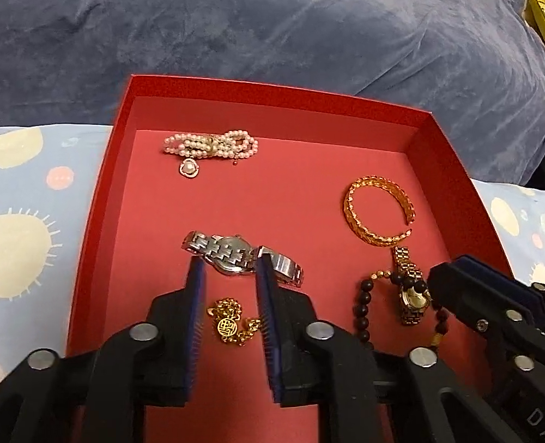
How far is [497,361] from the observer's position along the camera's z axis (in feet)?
0.305

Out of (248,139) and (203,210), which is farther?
(248,139)

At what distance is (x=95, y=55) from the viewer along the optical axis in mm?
520

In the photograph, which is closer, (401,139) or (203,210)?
(203,210)

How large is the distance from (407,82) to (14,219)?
739 millimetres

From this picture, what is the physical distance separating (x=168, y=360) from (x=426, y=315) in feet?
0.615

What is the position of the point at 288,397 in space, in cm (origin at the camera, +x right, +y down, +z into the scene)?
(0.5, 4.1, 7.0)

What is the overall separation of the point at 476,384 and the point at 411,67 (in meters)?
0.654

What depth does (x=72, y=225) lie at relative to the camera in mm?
178

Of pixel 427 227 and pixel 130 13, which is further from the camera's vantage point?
pixel 130 13

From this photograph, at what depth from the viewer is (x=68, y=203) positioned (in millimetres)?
185

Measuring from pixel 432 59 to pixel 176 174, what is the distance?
0.679 m

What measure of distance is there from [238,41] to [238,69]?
5.5cm

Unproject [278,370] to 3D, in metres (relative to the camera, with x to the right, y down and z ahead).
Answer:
(0.002, 0.035, 0.075)

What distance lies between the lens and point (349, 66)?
24.20 inches

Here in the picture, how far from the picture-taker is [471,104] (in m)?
0.711

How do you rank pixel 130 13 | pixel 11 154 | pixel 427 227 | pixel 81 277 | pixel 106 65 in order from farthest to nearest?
pixel 106 65 > pixel 130 13 > pixel 427 227 > pixel 11 154 > pixel 81 277

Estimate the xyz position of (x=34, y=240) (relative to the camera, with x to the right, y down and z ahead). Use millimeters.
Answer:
(-140, 15, 165)

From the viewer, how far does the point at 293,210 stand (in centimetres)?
22.7

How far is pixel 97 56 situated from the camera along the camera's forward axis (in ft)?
1.712

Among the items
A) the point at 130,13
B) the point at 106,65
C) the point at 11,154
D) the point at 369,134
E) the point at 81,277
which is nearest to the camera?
the point at 81,277

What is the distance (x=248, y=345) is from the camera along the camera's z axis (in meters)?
0.171

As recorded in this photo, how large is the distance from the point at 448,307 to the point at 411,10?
781 mm
